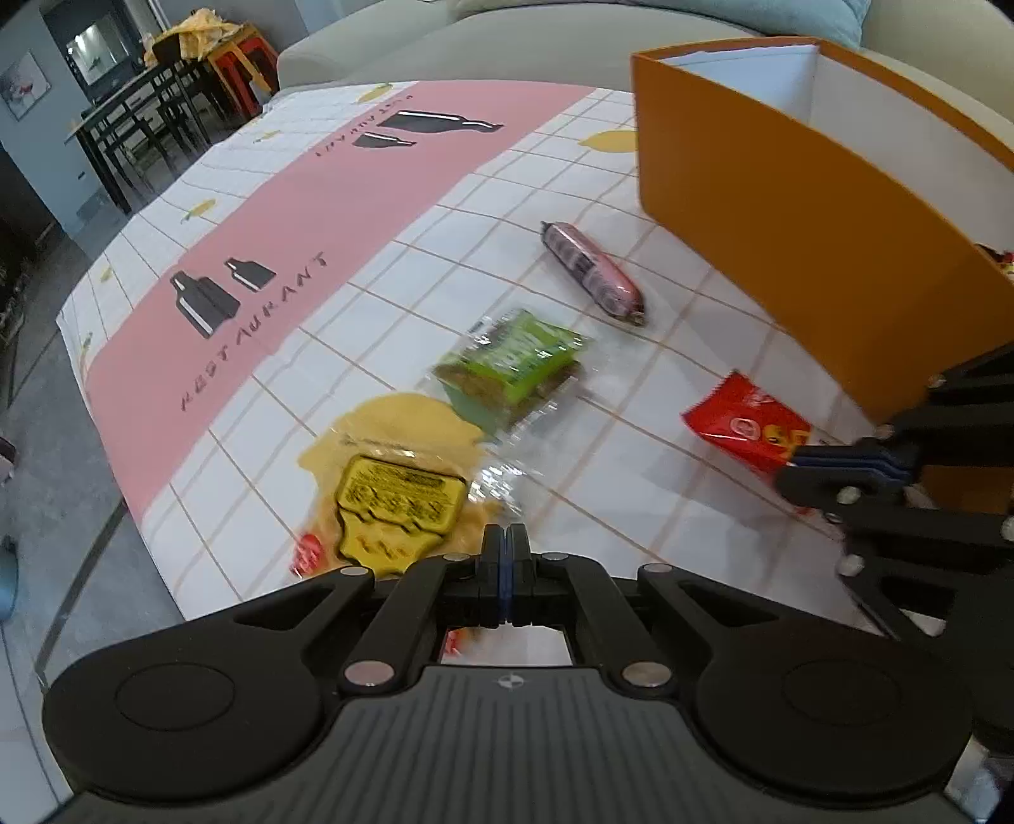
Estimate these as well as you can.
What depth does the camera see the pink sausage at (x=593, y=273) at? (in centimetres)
About 24.6 cm
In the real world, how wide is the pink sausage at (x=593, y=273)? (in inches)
About 0.9 in
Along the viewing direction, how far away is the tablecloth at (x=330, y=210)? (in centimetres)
About 38.2 cm
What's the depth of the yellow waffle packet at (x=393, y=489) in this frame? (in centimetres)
About 19.3 cm
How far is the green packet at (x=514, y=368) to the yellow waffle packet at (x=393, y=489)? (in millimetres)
About 74 mm
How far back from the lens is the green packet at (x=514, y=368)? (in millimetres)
About 209 mm
